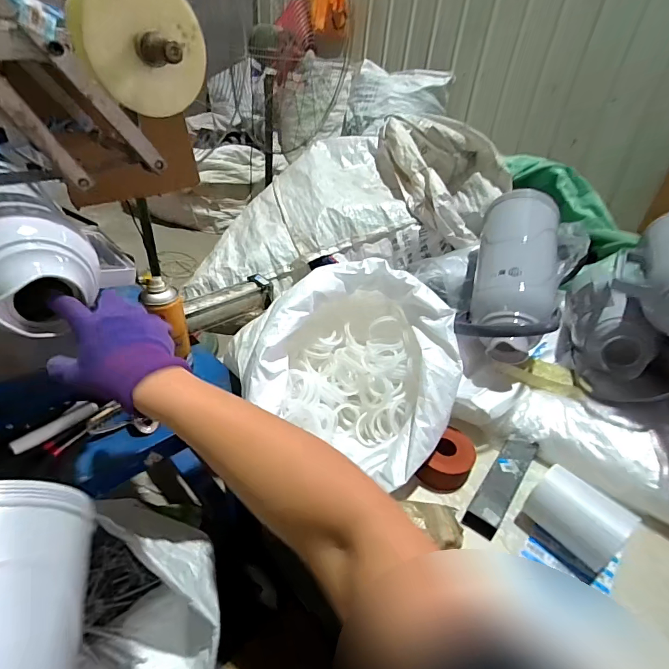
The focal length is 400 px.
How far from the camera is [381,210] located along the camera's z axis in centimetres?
98.4

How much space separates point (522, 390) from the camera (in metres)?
0.734

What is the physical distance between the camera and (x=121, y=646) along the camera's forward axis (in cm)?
71.8

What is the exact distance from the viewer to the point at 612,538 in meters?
0.507

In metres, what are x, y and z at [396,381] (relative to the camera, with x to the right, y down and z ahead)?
(0.107, 0.080, 0.688)

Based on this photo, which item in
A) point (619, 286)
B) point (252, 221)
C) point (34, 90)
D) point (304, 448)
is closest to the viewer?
point (304, 448)

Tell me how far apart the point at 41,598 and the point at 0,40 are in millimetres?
497

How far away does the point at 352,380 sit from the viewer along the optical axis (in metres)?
0.704

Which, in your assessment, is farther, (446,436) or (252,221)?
(252,221)

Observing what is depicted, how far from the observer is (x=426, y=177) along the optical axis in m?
0.971

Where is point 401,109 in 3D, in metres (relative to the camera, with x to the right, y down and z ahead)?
(0.425, -1.433, 2.541)

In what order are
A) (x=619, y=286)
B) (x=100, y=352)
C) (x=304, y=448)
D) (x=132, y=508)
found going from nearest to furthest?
(x=304, y=448)
(x=100, y=352)
(x=619, y=286)
(x=132, y=508)

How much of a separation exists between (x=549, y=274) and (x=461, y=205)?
0.771 m

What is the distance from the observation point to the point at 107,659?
2.281ft

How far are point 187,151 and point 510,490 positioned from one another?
0.759 m

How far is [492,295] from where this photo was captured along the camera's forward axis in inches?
28.73

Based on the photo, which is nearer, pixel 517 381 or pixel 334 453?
pixel 334 453

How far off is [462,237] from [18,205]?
84.4 cm

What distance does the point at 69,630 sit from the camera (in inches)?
14.02

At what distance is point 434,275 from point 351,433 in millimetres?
392

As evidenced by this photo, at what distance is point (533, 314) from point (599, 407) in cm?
18.7

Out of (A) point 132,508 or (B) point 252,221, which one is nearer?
(A) point 132,508

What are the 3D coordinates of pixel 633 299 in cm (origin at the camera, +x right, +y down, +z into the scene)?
(53.3, -6.2, 71.1)
